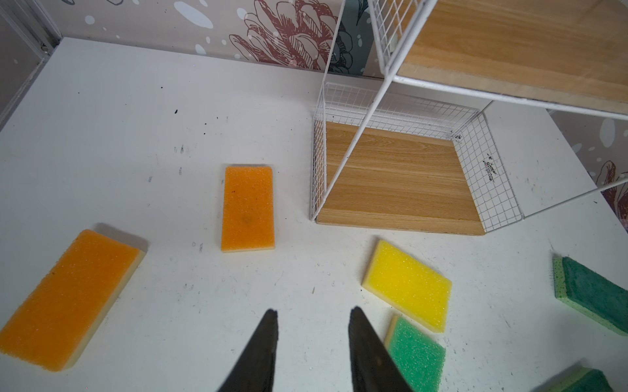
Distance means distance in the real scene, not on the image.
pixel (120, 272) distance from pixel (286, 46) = 47.2 cm.
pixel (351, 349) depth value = 9.0 cm.
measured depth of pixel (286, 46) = 47.9 cm.
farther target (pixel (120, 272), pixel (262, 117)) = Pixel (262, 117).
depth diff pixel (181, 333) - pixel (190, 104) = -13.7 cm.
